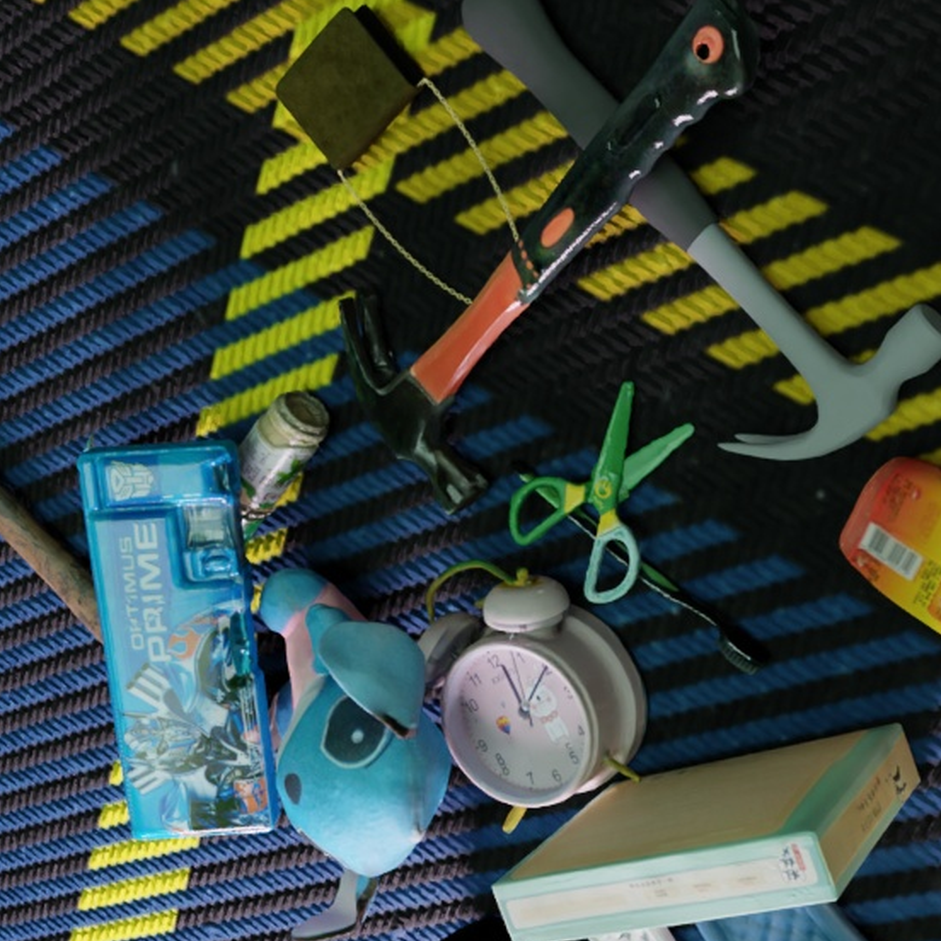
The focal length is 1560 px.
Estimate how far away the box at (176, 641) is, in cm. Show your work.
Edges: (155, 445), (201, 835)
Physical size ≈ 24.7 cm
Size in the image = √((201 − 155)² + (835 − 445)²) = 393 px
Depth = focal length × physical size / size in the image = 1560 × 24.7 / 393 = 98.0 cm
